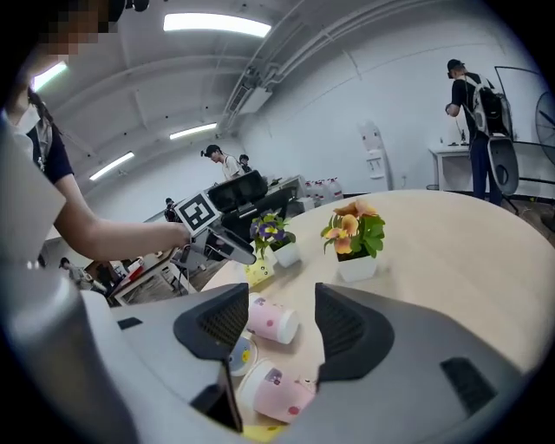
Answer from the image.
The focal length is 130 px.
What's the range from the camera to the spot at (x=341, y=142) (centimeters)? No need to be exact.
208cm
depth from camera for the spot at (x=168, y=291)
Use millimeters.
1734mm
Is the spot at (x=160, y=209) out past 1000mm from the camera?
yes
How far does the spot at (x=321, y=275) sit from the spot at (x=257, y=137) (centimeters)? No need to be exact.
445cm
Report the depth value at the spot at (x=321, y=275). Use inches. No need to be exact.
11in
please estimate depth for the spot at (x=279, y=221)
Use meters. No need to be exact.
0.31m
